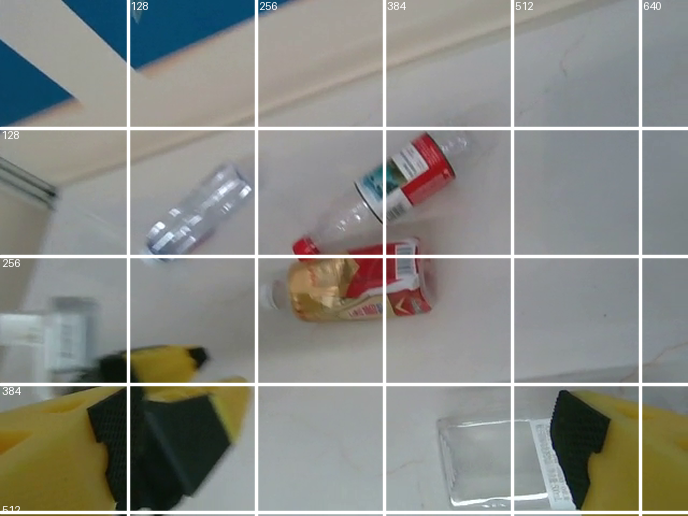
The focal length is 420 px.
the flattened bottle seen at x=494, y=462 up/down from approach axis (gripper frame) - 237 mm down
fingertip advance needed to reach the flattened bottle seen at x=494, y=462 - 167 mm
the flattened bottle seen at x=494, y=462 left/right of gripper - right
